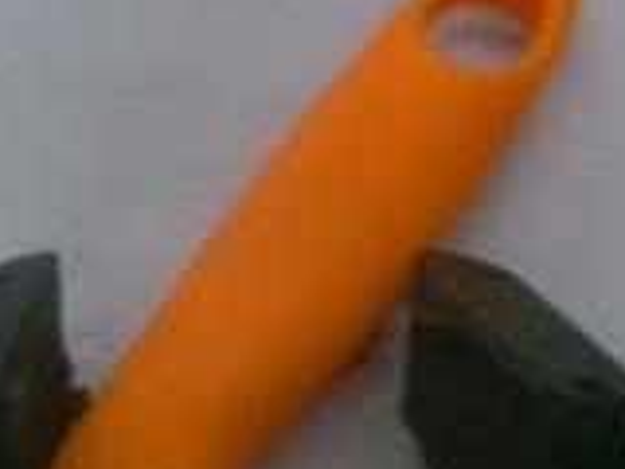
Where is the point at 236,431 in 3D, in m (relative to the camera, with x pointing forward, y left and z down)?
(0.085, 0.008, 0.020)

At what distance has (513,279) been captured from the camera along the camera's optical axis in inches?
3.54

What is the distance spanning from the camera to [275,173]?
117 millimetres

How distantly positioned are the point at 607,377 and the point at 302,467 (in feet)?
0.15

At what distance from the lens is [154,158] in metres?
0.12

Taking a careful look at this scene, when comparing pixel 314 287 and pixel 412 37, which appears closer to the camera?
pixel 314 287

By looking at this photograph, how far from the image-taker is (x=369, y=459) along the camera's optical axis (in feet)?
0.35

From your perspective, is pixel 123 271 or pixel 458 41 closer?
pixel 123 271

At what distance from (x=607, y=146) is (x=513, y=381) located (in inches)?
2.82

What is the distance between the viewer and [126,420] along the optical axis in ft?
0.27

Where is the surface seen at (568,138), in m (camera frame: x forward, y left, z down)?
(0.135, -0.037, -0.014)

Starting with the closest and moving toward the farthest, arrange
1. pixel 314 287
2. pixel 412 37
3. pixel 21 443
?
1. pixel 21 443
2. pixel 314 287
3. pixel 412 37

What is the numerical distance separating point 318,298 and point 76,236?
0.04m

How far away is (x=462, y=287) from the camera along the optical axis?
8.8 cm

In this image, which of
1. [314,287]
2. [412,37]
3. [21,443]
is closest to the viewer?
[21,443]

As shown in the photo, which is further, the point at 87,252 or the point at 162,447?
the point at 87,252

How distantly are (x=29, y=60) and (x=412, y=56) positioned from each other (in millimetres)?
58

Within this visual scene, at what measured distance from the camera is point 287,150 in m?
0.12

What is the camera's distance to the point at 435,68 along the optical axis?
0.415 ft

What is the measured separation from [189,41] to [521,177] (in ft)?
0.18

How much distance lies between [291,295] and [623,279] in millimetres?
54

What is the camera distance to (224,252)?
9.5cm

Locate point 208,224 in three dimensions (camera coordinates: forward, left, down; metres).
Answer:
(0.119, 0.015, -0.001)
